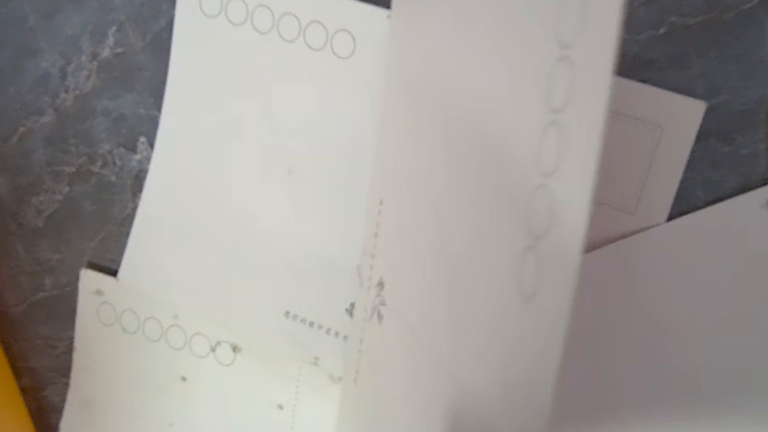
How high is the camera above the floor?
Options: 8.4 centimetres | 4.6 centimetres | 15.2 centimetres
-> 15.2 centimetres
